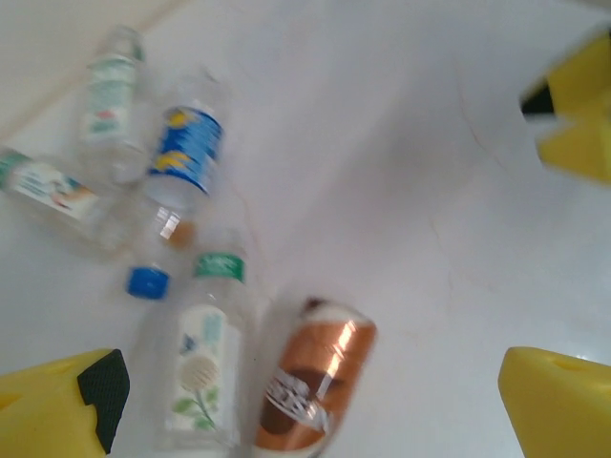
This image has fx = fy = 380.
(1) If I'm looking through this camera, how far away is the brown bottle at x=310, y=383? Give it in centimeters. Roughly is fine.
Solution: It's roughly 23 centimeters from the lens.
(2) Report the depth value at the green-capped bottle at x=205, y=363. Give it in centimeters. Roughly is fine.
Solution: I'd estimate 24 centimeters.
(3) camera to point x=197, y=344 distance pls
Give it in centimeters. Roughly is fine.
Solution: It's roughly 25 centimeters from the lens.
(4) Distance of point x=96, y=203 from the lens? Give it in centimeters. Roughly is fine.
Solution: Roughly 30 centimeters from the viewpoint.
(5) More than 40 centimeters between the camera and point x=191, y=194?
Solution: no
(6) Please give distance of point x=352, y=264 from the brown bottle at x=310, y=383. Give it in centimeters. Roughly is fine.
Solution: My estimate is 12 centimeters.
